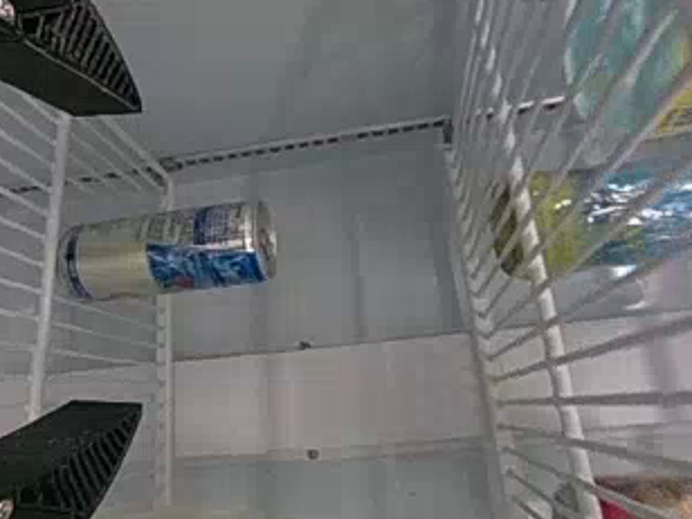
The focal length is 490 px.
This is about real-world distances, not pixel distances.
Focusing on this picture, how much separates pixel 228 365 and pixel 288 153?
0.209 m

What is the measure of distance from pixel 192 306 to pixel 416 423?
23.6 cm

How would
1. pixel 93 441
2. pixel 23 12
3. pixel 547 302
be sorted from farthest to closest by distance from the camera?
1. pixel 547 302
2. pixel 93 441
3. pixel 23 12

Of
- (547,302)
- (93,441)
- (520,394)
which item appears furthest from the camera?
(520,394)

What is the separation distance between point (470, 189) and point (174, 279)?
9.33 inches

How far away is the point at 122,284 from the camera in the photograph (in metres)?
0.298

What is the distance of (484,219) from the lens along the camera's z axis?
0.357 m

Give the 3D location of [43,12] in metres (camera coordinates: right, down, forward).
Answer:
(-0.075, -0.062, 0.116)

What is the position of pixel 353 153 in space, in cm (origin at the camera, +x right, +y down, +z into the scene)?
(0.7, -10.5, 48.5)

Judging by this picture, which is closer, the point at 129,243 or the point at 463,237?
the point at 129,243

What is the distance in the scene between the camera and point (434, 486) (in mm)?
401

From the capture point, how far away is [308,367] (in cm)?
42.7

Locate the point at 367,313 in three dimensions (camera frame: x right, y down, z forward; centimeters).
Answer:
(1.9, 5.0, 45.6)

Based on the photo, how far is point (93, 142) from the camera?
0.398 metres

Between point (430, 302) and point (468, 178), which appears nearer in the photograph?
point (468, 178)

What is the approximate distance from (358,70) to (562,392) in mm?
266

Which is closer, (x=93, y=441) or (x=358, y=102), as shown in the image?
(x=93, y=441)

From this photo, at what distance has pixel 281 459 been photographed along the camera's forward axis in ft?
1.345

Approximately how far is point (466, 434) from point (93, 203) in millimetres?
410

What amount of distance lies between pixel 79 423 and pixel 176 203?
1.249ft

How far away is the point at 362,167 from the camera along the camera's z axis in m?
0.490

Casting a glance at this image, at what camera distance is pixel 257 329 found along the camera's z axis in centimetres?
46.1

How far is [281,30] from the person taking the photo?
1.062 feet
